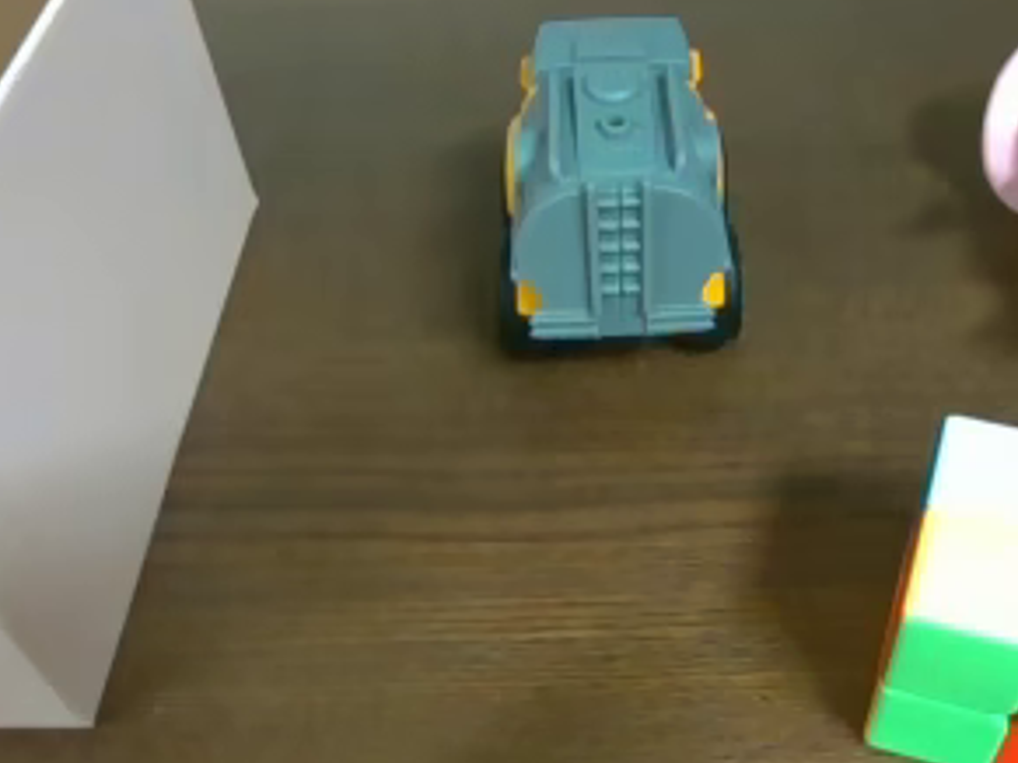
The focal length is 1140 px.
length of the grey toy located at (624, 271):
0.083 meters
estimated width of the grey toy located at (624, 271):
0.052 meters
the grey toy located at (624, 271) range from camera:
0.268 meters
